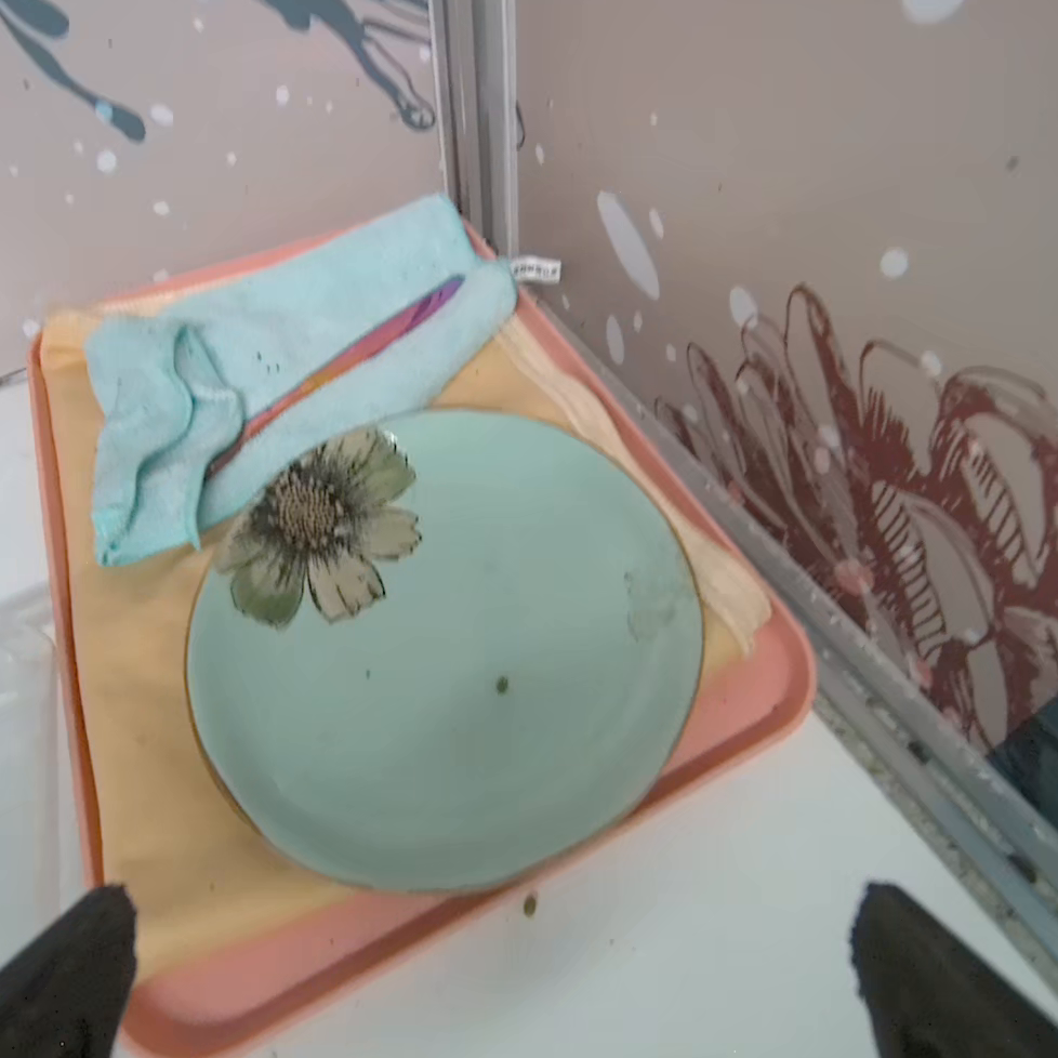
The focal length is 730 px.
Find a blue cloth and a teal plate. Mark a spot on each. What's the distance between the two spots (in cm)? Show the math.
Blue cloth: pixel (193, 368), depth ≈ 37.7 cm
Teal plate: pixel (445, 630), depth ≈ 29.5 cm
Difference across the image ≈ 17.7 cm
Depth difference = 37.7 − 29.5 = 8.2 cm
Total distance = √(difference across the image² + depth difference²) = √(17.7² + 8.2²) = 19.5 cm
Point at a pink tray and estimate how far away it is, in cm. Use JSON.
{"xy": [199, 1013], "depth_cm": 22.5}
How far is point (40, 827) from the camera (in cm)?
26.5
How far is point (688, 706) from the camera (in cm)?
25.4
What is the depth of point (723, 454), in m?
0.406
